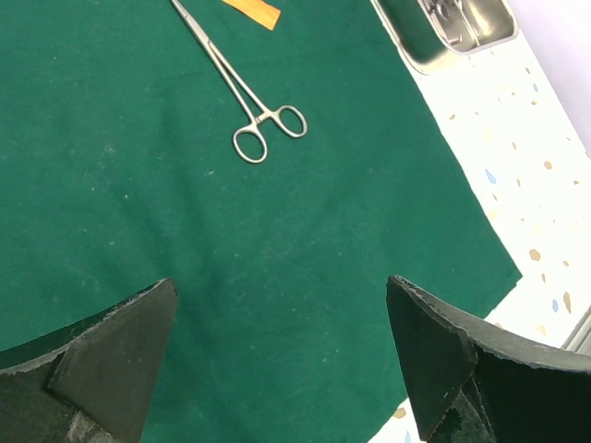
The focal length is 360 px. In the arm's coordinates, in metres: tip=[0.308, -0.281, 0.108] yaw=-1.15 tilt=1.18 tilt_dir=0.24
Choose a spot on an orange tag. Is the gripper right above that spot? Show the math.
Orange tag: at (265, 14)
Spot straight below the gripper: (226, 302)
Offset right in the image ~ 0.017 m
Offset up in the image ~ 0.238 m
Image right, in the arm's axes = (cos(yaw), sin(yaw)) = (cos(-1.15), sin(-1.15)) = (0.408, -0.913)
Image up, in the arm's axes = (-sin(yaw), cos(yaw)) = (0.913, 0.408)
Move = offset right * image right + offset up * image up = 0.017 * (0.408, -0.913) + 0.238 * (0.913, 0.408) = (0.224, 0.082) m
New position = tip + move = (0.308, -0.281) + (0.224, 0.082) = (0.532, -0.199) m
Distance to move = sqrt(0.224**2 + 0.082**2) = 0.239 m
Lined up (within 0.02 m)? 0.239 >= 0.02, so no
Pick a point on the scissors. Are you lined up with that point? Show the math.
Scissors: at (231, 76)
Spot straight below the gripper: (226, 302)
Offset right in the image ~ -0.008 m
Offset up in the image ~ 0.168 m
Image right, in the arm's axes = (cos(yaw), sin(yaw)) = (cos(-1.15), sin(-1.15)) = (0.408, -0.913)
Image up, in the arm's axes = (-sin(yaw), cos(yaw)) = (0.913, 0.408)
Move = offset right * image right + offset up * image up = -0.008 * (0.408, -0.913) + 0.168 * (0.913, 0.408) = (0.150, 0.076) m
New position = tip + move = (0.308, -0.281) + (0.150, 0.076) = (0.458, -0.205) m
Distance to move = sqrt(0.150**2 + 0.076**2) = 0.168 m
Lined up (within 0.02 m)? 0.168 >= 0.02, so no
